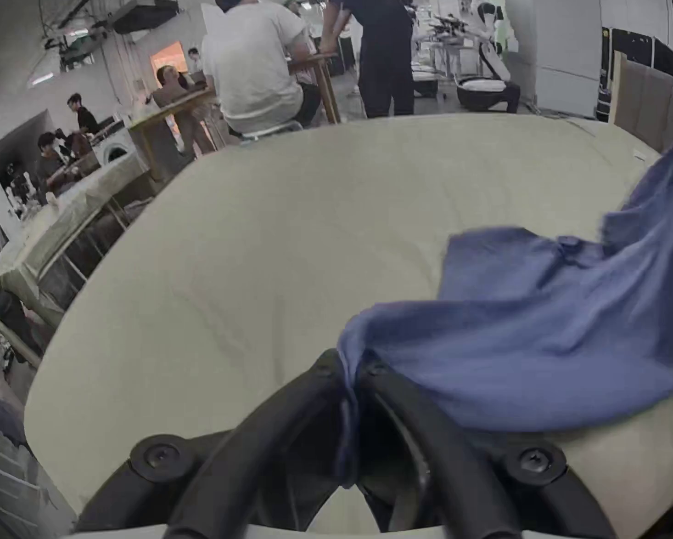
farther from viewpoint pixel x=145, y=399 vs pixel x=277, y=248 - Pixel x=277, y=248.
pixel x=496, y=269 depth - 29.0 cm.
lens-to-pixel x=523, y=72 distance - 198.3 cm.
lens-to-pixel x=132, y=210 distance - 178.3 cm.
pixel x=214, y=306 camera depth - 35.6 cm.
pixel x=249, y=170 depth from viewpoint - 70.4 cm.
pixel x=277, y=248 to pixel x=145, y=399 straight line - 30.6 cm.
